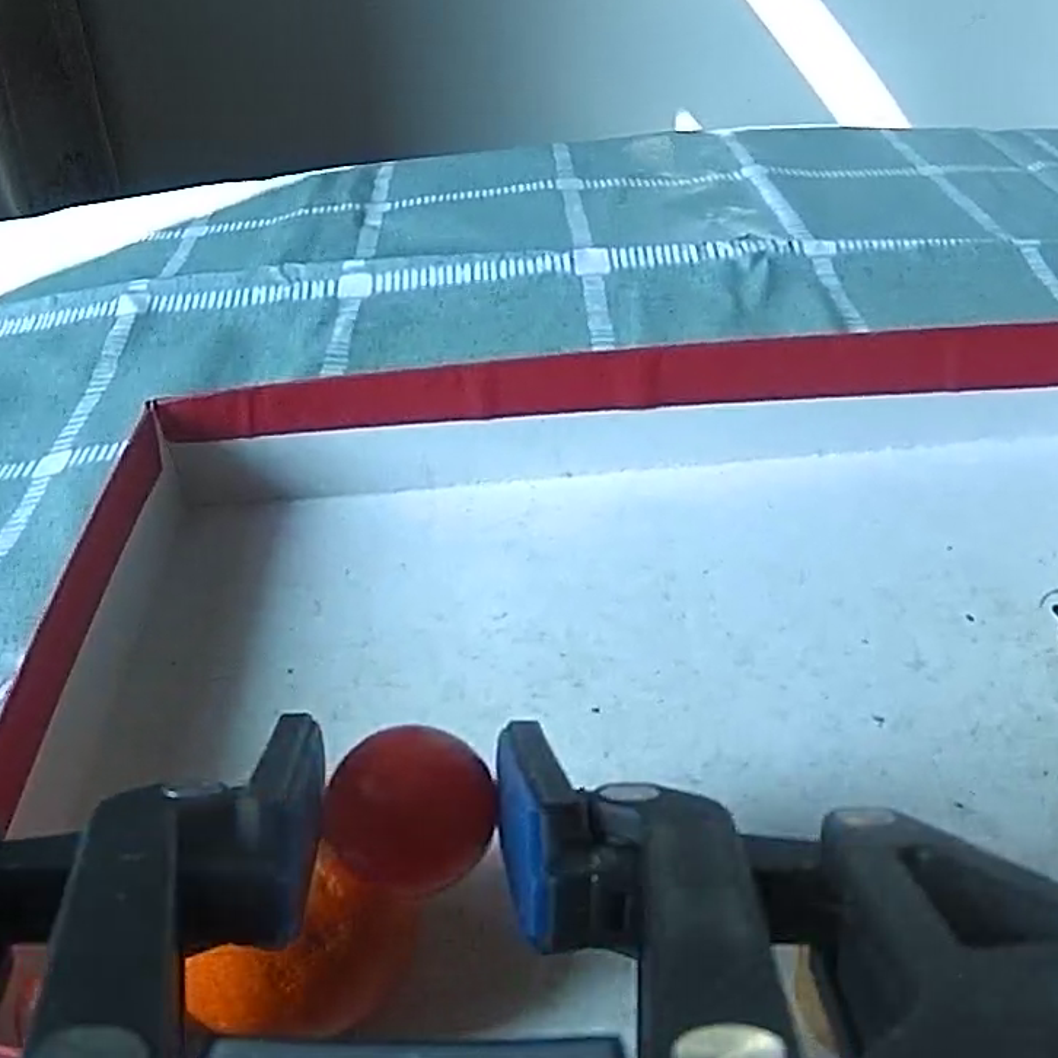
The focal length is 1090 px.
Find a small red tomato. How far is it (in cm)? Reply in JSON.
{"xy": [411, 827], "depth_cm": 13.4}
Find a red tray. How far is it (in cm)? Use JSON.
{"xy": [663, 382], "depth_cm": 27.7}
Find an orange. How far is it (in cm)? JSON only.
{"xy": [284, 980], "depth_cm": 14.6}
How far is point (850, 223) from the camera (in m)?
0.42
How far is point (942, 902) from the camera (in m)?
0.08
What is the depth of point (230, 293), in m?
0.42
